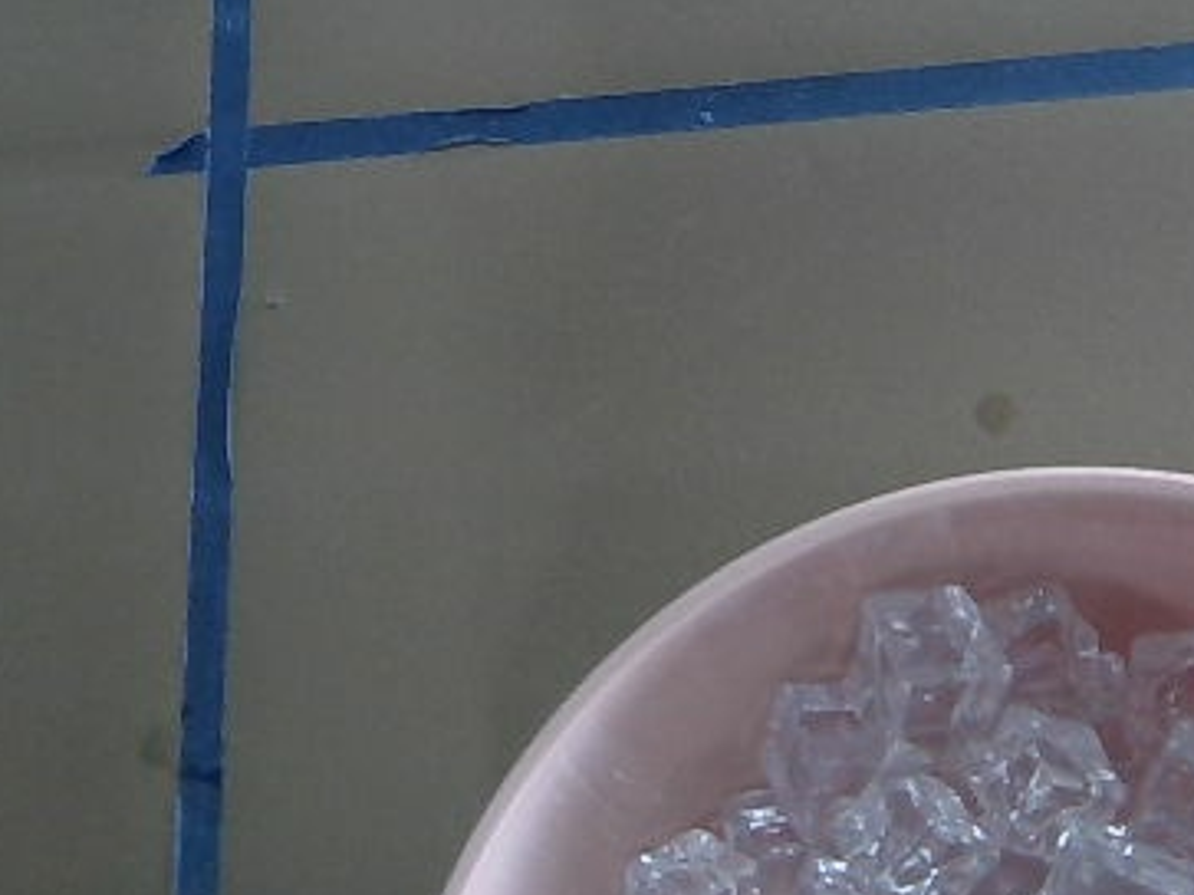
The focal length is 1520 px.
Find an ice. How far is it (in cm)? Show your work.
Location: (932, 649)
Edges: (899, 595), (968, 733)
Span in pixels = sqrt((968 - 899)^2 + (733 - 595)^2) = 154 px
Real span ≈ 2.8 cm
Depth = focal length * real span / span in pixels = 1520 * 2.8 / 154 = 27.6 cm
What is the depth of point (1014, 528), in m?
0.240
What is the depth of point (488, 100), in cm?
35.2
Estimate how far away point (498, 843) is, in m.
0.222
